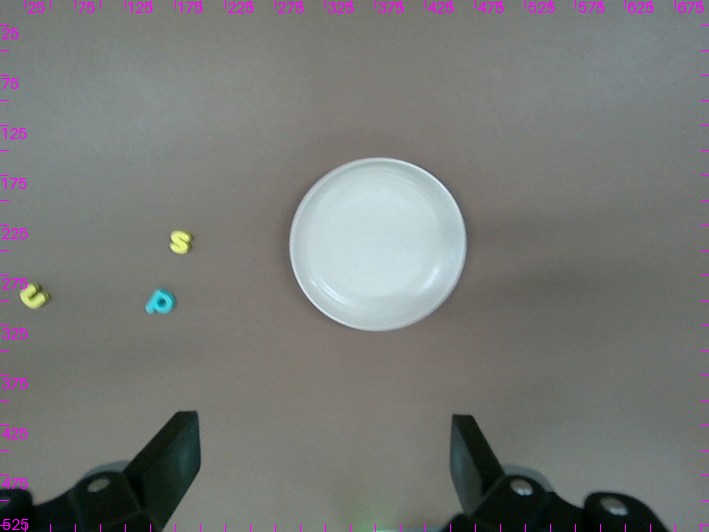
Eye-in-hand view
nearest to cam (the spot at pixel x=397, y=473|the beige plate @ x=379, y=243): The beige plate @ x=379, y=243
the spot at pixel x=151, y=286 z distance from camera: 0.51 metres
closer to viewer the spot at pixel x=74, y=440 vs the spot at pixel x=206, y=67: The spot at pixel x=206, y=67
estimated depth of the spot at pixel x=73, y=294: 0.51 metres
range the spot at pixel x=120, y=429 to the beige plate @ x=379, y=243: 0.42 metres
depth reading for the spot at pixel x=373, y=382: 0.55 metres
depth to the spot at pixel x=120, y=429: 0.56 metres
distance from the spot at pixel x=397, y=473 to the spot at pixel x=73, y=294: 0.48 metres
